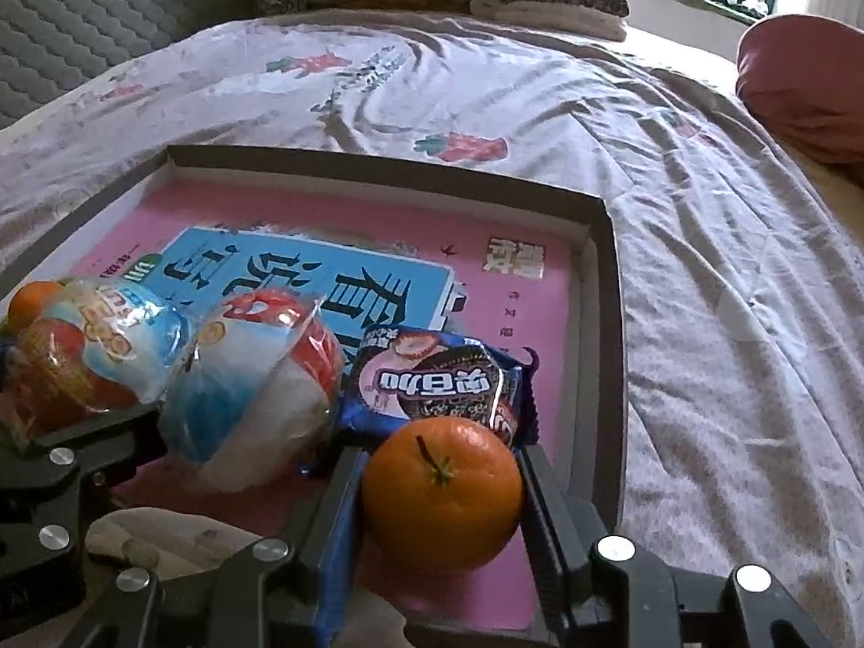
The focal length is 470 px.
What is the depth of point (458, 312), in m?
0.21
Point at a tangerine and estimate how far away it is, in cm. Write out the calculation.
Location: (443, 486)
Edge pixels: (361, 494), (522, 494)
Size in the image = 522 - 361 = 161 px
Physical size ~ 3.5 cm
Distance = focal length * physical size / size in the image = 470 * 3.5 / 161 = 10.2 cm
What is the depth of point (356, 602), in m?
0.09
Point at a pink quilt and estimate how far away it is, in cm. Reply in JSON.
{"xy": [796, 74], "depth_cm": 47.2}
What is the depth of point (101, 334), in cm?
11.7
